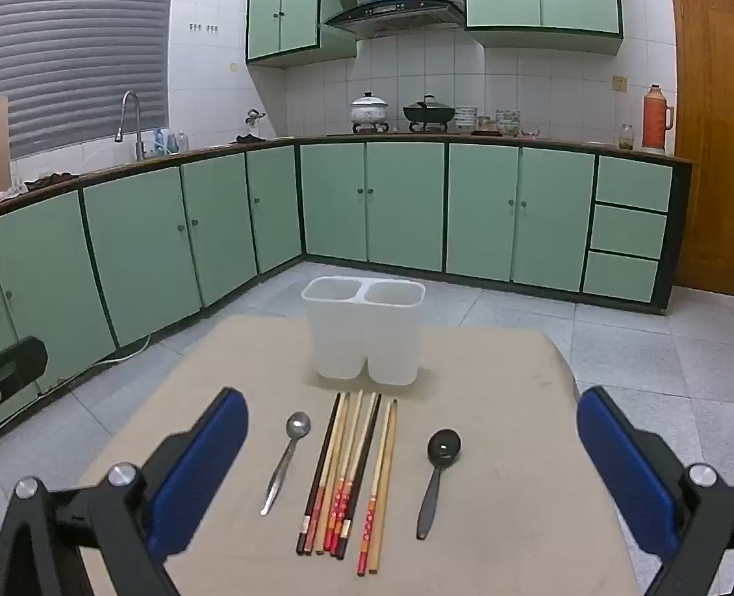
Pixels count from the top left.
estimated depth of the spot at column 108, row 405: 1.22 m.
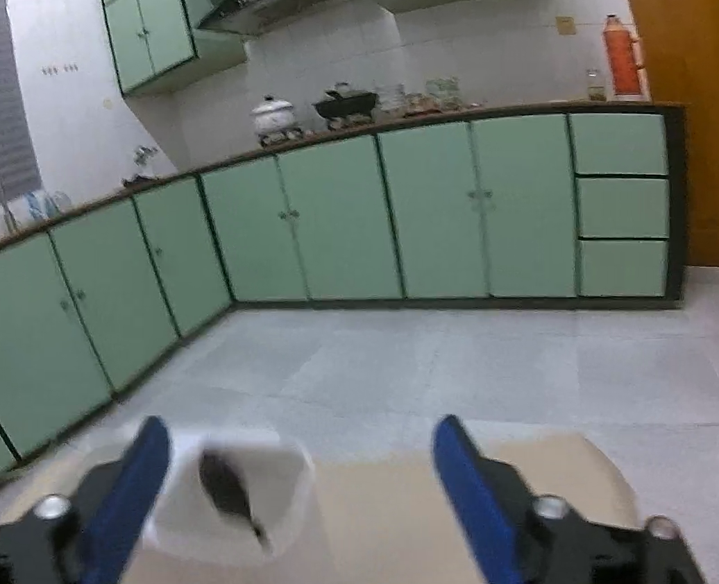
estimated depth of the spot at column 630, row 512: 0.25 m.
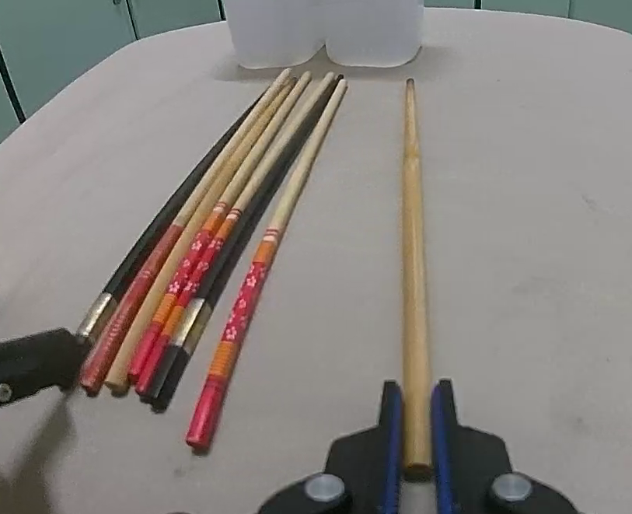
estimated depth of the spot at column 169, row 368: 0.14 m.
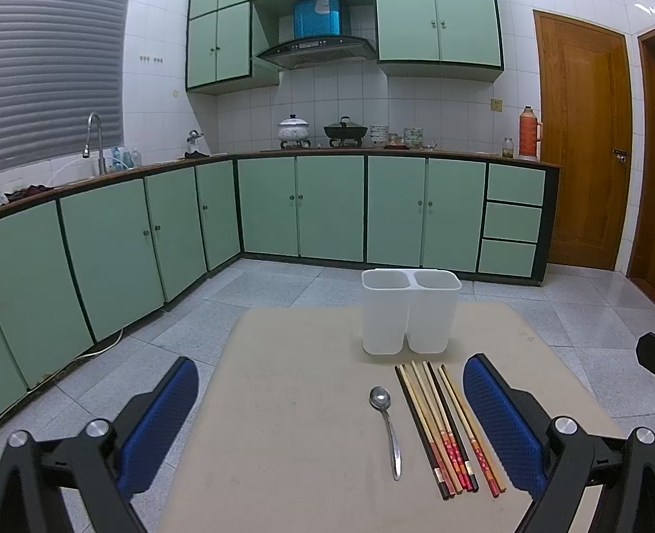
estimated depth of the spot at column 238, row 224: 2.31 m.
